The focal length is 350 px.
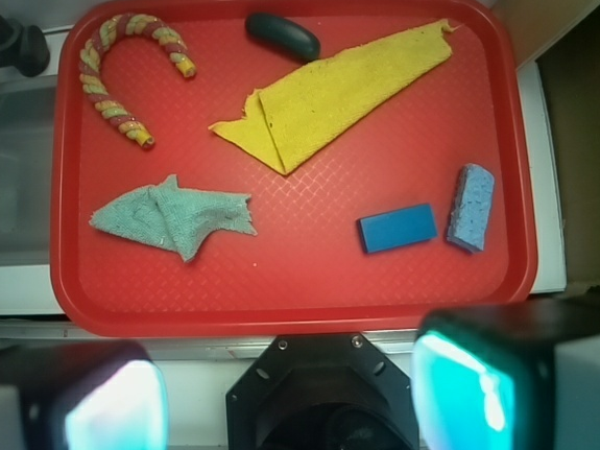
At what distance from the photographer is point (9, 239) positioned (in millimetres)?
294

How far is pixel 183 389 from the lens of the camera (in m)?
0.284

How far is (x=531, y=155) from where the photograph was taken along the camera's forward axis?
323 mm

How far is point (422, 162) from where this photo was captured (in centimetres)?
30.8

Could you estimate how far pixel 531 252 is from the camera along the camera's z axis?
293mm

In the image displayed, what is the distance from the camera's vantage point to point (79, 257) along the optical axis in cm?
28.5

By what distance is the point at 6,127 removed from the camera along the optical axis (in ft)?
1.004

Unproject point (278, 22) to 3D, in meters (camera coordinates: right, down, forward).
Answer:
(-0.019, -0.175, 0.297)

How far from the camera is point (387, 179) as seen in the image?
1.000ft

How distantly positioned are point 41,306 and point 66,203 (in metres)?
0.097

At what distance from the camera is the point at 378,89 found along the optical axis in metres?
0.307

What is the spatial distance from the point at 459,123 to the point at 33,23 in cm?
42.0

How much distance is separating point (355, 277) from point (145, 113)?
0.233 meters

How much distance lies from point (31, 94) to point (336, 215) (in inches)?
12.34

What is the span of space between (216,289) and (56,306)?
0.483 feet

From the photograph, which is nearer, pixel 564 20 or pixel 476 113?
pixel 564 20

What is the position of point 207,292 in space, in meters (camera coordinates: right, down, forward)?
(-0.078, 0.057, 0.286)

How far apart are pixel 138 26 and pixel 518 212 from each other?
1.231 feet

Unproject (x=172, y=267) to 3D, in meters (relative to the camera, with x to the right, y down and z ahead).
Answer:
(-0.108, 0.036, 0.286)
